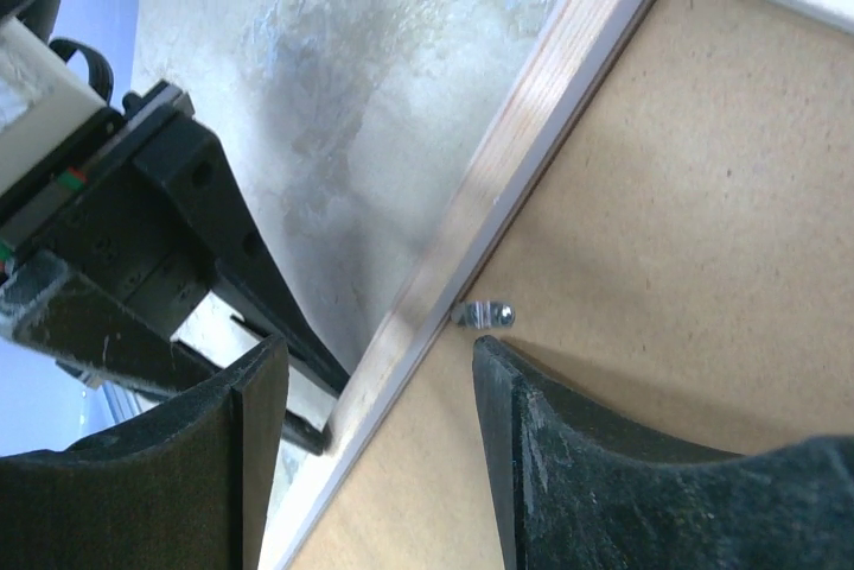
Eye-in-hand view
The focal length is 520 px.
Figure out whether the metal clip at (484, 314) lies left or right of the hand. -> right
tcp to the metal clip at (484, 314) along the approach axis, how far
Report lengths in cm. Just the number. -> 0.9
